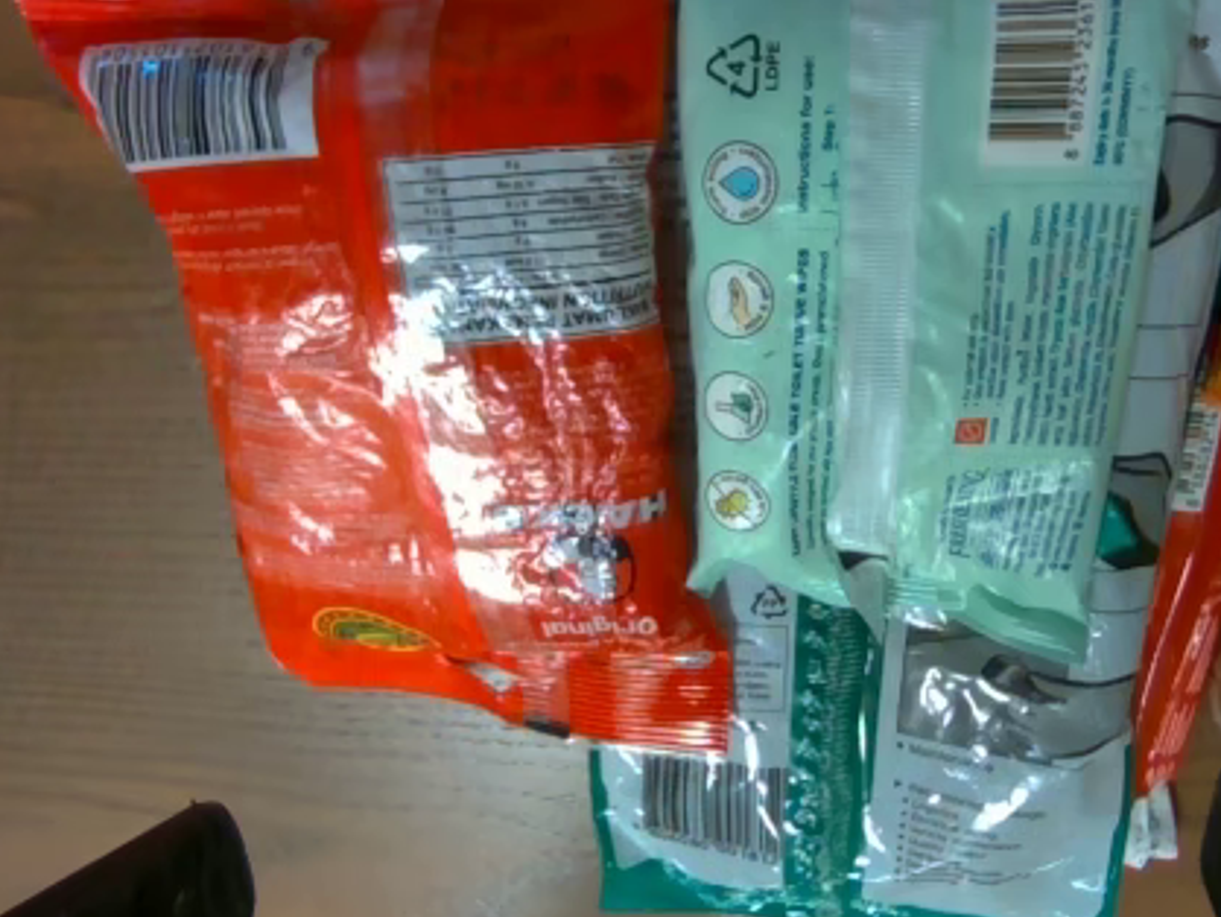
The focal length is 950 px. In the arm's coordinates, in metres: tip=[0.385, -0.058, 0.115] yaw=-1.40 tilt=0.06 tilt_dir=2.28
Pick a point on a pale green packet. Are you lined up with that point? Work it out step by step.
Pale green packet: pixel (784, 127)
Spot straight below the gripper: (728, 481)
Offset right in the image ≈ 0.008 m
Offset up in the image ≈ 0.063 m
Image right, in the arm's axes = (cos(yaw), sin(yaw)) = (cos(-1.40), sin(-1.40)) = (0.170, -0.985)
Image up, in the arm's axes = (-sin(yaw), cos(yaw)) = (0.985, 0.170)
Move = offset right × image right + offset up × image up = 0.008 × (0.170, -0.985) + 0.063 × (0.985, 0.170) = (0.063, 0.003) m
New position = tip + move = (0.385, -0.058) + (0.063, 0.003) = (0.448, -0.055) m
Distance to move = √(0.063² + 0.003²) = 0.063 m
Lined up (within 0.02 m)? 0.063 ≥ 0.02, so no
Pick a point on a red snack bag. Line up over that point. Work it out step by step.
Red snack bag: pixel (381, 147)
Spot straight below the gripper: (728, 481)
Offset right in the image ≈ -0.056 m
Offset up in the image ≈ 0.059 m
Image right, in the arm's axes = (cos(yaw), sin(yaw)) = (cos(-1.40), sin(-1.40)) = (0.170, -0.985)
Image up, in the arm's axes = (-sin(yaw), cos(yaw)) = (0.985, 0.170)
Move = offset right × image right + offset up × image up = -0.056 × (0.170, -0.985) + 0.059 × (0.985, 0.170) = (0.049, 0.065) m
New position = tip + move = (0.385, -0.058) + (0.049, 0.065) = (0.434, 0.007) m
Distance to move = √(0.049² + 0.065²) = 0.081 m
Lined up to begin with (within 0.02 m)? 0.081 ≥ 0.02, so no
